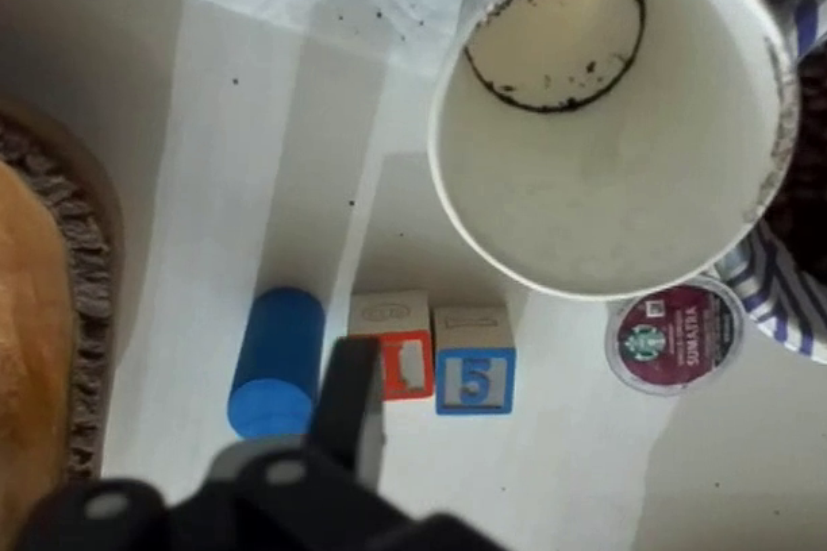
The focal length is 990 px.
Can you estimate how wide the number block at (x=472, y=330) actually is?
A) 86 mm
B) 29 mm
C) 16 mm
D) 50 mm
B) 29 mm
